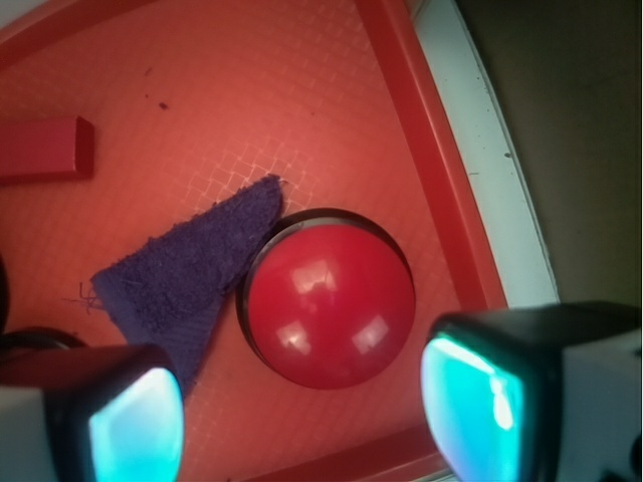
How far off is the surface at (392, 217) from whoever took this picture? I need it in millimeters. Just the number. 175
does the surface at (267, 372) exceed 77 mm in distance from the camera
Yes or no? Yes.
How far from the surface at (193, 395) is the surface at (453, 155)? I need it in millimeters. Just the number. 180
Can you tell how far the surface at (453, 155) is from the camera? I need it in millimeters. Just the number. 159
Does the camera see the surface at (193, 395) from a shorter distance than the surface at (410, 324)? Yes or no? No.
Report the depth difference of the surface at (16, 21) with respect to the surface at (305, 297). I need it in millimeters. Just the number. 25
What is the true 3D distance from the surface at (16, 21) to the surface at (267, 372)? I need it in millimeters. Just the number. 240
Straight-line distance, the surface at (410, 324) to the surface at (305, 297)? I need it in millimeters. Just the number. 50
